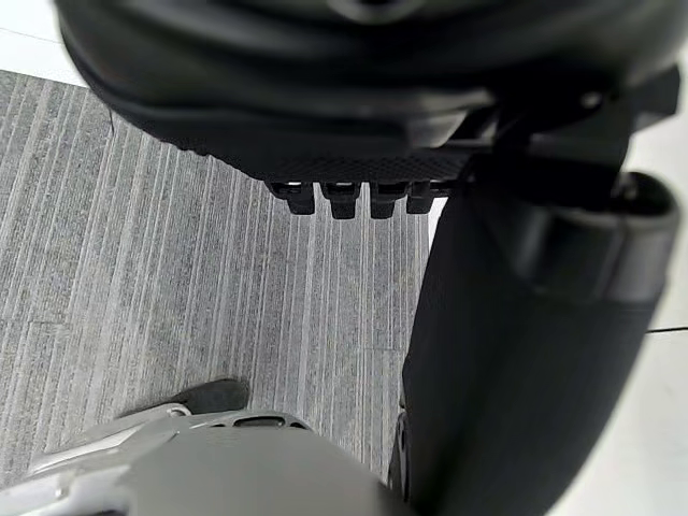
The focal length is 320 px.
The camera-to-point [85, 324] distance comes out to 51.2 centimeters.
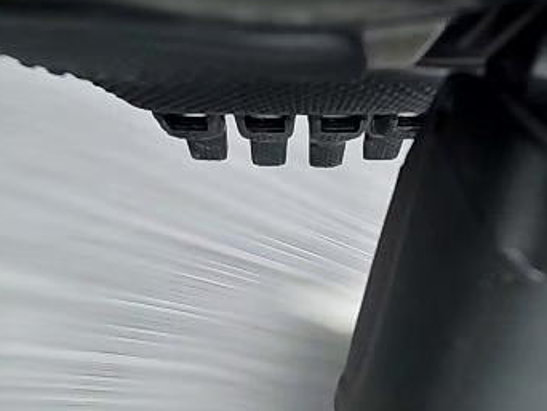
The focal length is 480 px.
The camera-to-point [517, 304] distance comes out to 4.7 centimeters.
